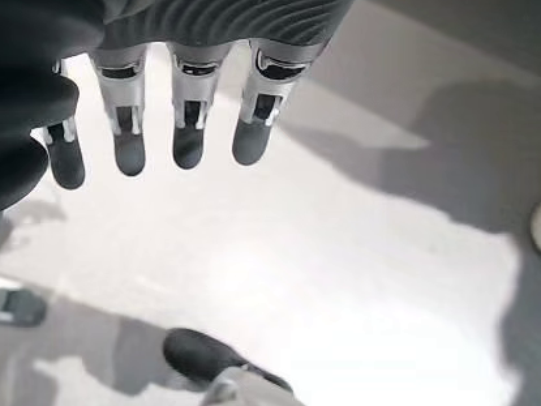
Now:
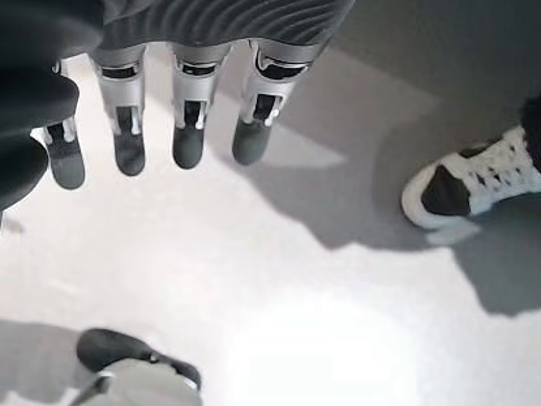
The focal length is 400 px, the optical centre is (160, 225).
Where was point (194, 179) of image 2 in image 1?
[293, 178]
